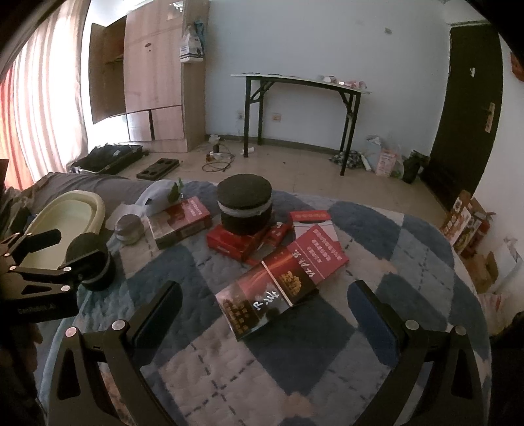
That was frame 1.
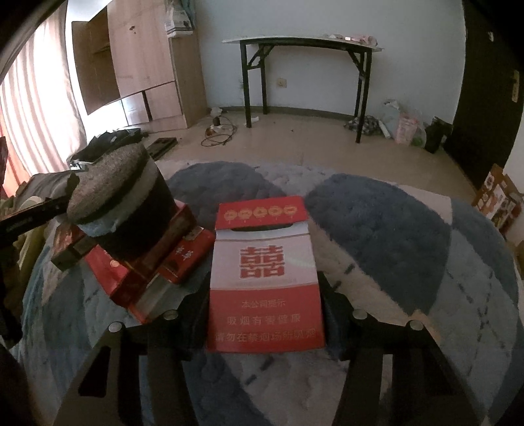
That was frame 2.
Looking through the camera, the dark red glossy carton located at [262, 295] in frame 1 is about 177 mm away.
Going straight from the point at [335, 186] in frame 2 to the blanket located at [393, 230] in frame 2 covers 64 mm.
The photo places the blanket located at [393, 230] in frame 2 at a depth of 134 mm.
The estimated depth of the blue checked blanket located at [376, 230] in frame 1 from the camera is 293 mm.
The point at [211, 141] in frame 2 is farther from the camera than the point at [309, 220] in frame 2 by 1145 mm.
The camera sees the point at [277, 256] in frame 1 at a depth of 191 mm.
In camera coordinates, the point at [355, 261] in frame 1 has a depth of 251 mm.
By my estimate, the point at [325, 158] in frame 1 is 1745 mm from the camera.
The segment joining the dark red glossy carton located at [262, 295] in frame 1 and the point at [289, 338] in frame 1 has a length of 60 mm.
